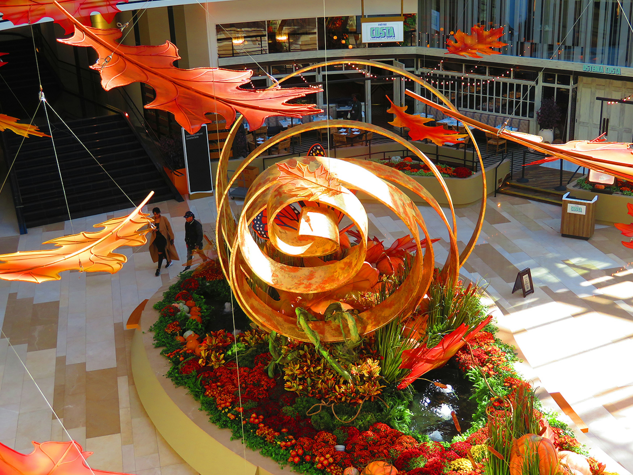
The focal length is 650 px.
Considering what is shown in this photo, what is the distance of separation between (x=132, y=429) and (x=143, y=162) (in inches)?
425

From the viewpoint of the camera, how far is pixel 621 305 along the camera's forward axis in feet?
37.8

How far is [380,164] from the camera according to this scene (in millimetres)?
7854

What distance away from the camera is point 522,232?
47.9 ft

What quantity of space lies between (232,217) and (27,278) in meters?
4.80

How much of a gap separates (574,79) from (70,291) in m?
15.9

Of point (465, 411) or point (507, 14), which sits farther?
point (507, 14)

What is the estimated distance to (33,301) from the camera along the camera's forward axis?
12339mm

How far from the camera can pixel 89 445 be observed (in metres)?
8.60

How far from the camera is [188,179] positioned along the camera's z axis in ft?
54.5

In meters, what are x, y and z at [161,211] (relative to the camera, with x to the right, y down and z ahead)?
(-3.89, -0.66, 16.34)

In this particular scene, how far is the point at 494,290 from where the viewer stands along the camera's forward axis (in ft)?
40.1

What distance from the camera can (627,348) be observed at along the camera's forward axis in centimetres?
1033

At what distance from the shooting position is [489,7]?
21102 millimetres

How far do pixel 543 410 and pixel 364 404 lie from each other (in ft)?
6.98

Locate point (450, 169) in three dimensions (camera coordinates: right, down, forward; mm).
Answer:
(3470, -1763, 16766)

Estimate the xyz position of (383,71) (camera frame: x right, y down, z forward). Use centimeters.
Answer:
(248, -611, 2380)

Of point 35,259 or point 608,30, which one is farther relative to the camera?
point 608,30

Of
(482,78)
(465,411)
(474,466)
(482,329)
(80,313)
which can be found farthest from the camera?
(482,78)

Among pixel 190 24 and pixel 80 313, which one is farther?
pixel 190 24

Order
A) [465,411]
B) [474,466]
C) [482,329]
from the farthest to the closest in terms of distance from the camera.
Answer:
[482,329], [465,411], [474,466]

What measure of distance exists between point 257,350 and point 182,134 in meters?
8.86

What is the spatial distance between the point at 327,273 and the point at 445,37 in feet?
54.8
